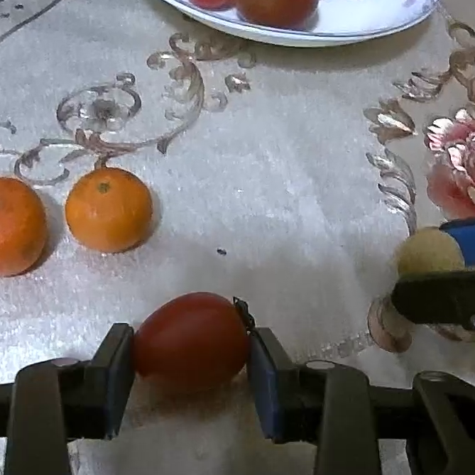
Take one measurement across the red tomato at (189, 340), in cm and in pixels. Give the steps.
Actual size: about 2.8 cm
Opposite edges: (175, 298), (206, 391)
Apparent size = sqrt((206 - 175)^2 + (391 - 298)^2) = 98 px
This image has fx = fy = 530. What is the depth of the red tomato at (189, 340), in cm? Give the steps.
Distance from the camera = focal length * actual size / apparent size = 530 * 2.8 / 98 = 15.1 cm
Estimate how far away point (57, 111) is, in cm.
22.9
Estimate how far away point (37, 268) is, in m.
0.19
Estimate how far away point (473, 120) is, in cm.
23.4
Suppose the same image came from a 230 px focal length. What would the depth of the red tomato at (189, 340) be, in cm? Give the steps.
Distance from the camera = focal length * actual size / apparent size = 230 * 2.8 / 98 = 6.6 cm
